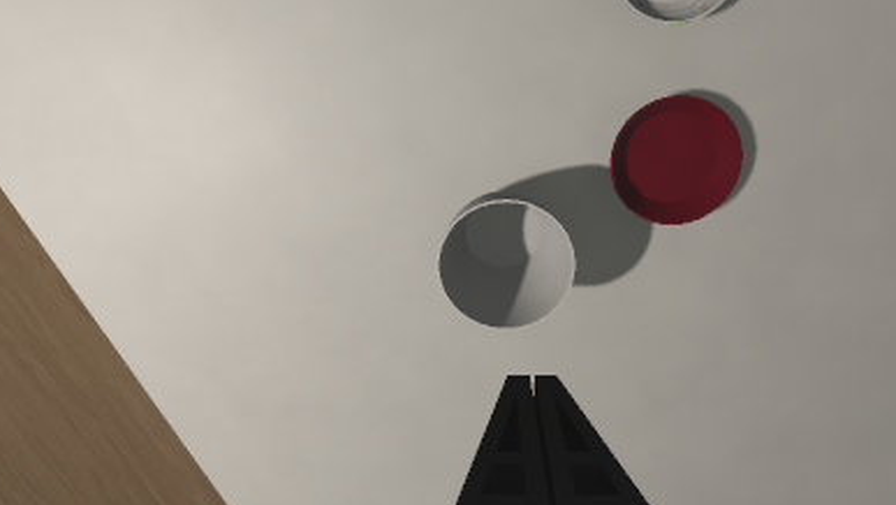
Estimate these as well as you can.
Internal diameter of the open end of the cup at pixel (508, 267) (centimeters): 8.4
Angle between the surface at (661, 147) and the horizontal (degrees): 0
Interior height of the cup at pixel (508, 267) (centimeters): 7.7
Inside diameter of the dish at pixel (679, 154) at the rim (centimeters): 8.9
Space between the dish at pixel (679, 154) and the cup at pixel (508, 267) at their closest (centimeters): 5.1
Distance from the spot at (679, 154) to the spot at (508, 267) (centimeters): 15.1
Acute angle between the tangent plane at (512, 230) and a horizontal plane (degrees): 0
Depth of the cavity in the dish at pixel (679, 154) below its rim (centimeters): 1.6
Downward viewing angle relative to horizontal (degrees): 71
